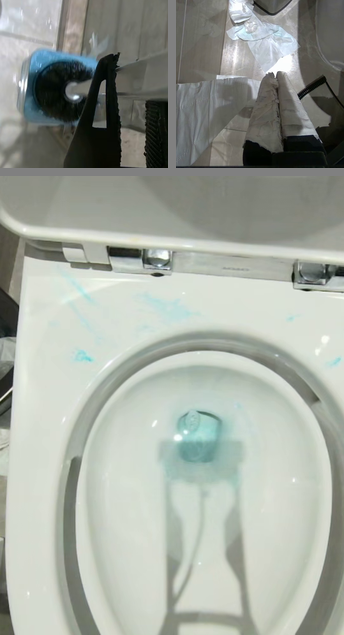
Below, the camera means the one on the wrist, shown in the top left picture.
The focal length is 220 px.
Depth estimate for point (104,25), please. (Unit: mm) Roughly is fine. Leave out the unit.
488
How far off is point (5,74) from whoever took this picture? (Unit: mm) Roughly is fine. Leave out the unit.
446
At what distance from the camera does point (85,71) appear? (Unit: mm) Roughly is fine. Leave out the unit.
314
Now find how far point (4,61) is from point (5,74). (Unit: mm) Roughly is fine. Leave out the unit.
27
